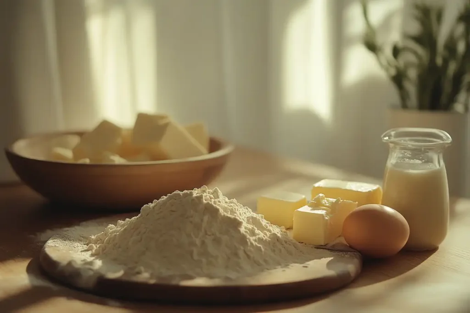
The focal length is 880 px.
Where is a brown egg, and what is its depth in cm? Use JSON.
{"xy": [376, 230], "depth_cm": 73.8}
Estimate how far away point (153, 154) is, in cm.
94.3
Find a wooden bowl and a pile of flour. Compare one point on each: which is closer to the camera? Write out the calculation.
Wooden bowl: pixel (110, 177), depth ≈ 86.9 cm
Pile of flour: pixel (198, 238), depth ≈ 70.9 cm
Comparison: 70.9 < 86.9
Closer: pile of flour
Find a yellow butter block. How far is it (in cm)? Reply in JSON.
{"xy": [348, 191], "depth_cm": 81.8}
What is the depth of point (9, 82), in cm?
104.4
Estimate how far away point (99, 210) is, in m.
0.915
